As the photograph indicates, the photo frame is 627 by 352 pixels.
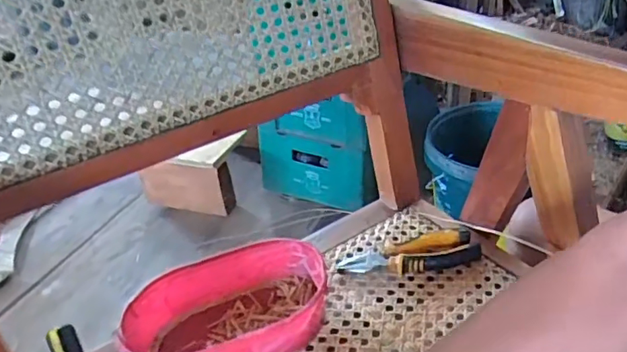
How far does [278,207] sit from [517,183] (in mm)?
1005

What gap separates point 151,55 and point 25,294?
1.113 m

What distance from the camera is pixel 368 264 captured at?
611 mm

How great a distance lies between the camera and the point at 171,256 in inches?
55.27

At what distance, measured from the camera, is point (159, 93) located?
510 mm

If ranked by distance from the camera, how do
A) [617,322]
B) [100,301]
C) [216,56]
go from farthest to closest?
[100,301]
[216,56]
[617,322]

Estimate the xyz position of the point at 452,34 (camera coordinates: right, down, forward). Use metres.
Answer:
(0.149, -0.152, 0.544)

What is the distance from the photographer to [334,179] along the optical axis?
4.603ft

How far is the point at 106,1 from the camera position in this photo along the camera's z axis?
0.471m

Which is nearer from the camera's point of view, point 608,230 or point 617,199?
point 608,230

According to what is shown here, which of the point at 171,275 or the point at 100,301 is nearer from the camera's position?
the point at 171,275

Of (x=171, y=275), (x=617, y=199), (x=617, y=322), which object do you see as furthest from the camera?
(x=617, y=199)

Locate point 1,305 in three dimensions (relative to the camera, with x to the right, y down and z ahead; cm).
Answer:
(-72.4, 30.2, 143.4)

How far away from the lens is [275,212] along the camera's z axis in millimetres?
1482

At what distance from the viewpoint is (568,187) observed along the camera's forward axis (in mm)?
492

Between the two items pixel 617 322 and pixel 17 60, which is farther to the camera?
pixel 17 60

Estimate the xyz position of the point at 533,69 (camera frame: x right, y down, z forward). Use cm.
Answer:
(20.4, -9.9, 46.4)

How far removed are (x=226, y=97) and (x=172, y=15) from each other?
0.091m

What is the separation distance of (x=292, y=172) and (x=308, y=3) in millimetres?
928

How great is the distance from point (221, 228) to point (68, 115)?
1.003m

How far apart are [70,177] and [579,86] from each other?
0.446m

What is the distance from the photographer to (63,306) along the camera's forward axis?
1356mm

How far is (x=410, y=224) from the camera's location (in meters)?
0.675
